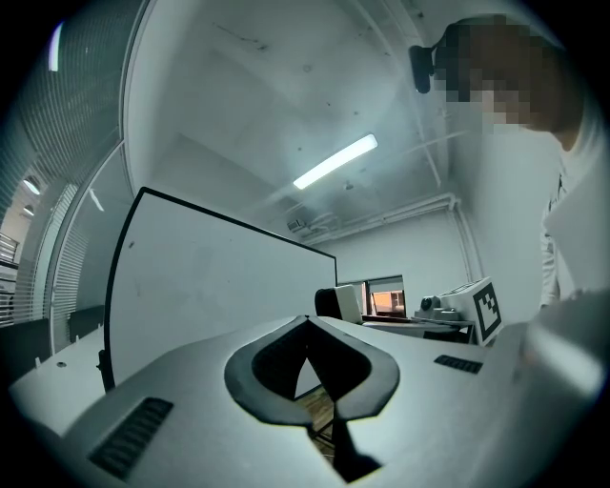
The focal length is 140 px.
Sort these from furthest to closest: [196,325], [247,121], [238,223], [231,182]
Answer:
[231,182], [247,121], [238,223], [196,325]

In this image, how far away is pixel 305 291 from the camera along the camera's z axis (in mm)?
805

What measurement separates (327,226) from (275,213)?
1.25 meters

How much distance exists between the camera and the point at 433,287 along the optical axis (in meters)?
1.89

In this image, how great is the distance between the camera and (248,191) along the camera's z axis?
2.63 m

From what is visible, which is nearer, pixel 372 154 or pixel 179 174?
pixel 179 174

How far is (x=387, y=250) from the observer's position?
8.642 feet

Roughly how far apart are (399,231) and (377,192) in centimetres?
92.2

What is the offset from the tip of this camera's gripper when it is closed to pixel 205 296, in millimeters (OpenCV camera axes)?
(-363, 136, 329)

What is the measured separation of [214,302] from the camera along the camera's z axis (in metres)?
0.46

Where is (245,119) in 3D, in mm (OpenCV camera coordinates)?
(-865, -1828, 1627)

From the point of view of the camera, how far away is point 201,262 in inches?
18.14

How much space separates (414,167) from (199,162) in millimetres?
3775

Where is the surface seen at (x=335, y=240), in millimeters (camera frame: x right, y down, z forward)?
(778, -87, 3513)

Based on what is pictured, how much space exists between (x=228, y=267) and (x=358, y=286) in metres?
2.93

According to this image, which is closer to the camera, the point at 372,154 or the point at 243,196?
the point at 372,154

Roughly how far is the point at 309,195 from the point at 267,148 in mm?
1291

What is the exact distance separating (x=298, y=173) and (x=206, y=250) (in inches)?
105.18

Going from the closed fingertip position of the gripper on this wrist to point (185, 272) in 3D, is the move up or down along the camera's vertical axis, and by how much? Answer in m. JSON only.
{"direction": "down", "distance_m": 0.044}

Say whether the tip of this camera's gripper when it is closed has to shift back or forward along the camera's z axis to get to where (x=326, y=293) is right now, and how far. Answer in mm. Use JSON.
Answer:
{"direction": "forward", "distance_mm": 24}

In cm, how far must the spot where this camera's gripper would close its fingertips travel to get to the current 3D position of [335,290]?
3.0

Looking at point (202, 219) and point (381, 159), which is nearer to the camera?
point (202, 219)

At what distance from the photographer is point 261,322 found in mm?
566

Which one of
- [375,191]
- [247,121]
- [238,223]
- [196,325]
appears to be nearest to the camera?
[196,325]

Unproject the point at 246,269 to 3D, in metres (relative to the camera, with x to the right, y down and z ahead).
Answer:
(-0.249, 0.108, 0.587)

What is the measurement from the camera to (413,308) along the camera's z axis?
2000 mm

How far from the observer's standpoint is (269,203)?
3.00 m
